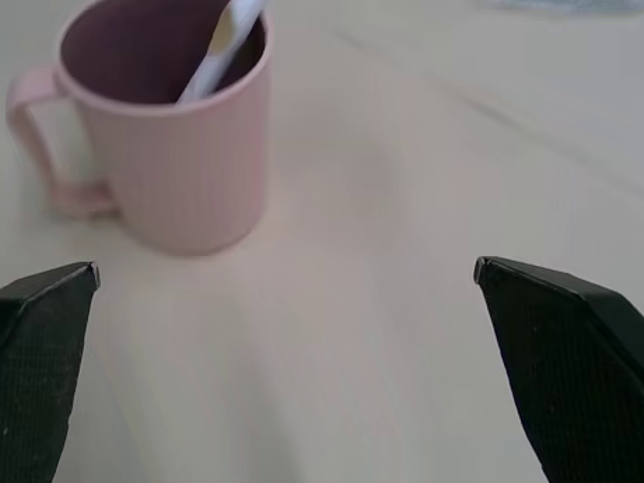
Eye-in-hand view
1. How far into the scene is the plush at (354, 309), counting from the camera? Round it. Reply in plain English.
The camera can't see the plush from here.
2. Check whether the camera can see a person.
Nope
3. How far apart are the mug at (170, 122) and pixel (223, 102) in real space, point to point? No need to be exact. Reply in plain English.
Looks like 20mm.
